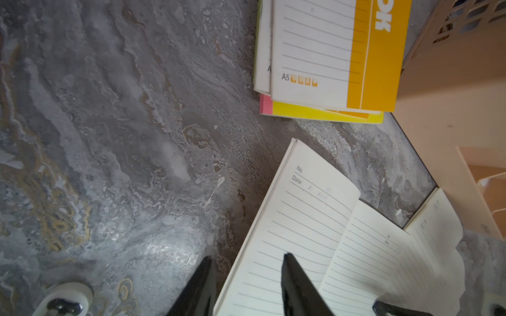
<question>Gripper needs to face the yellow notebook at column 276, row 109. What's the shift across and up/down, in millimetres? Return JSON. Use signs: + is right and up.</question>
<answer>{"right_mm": 23, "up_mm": 58}</answer>
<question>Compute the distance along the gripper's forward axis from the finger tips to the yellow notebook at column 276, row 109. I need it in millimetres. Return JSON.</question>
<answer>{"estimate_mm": 85}</answer>
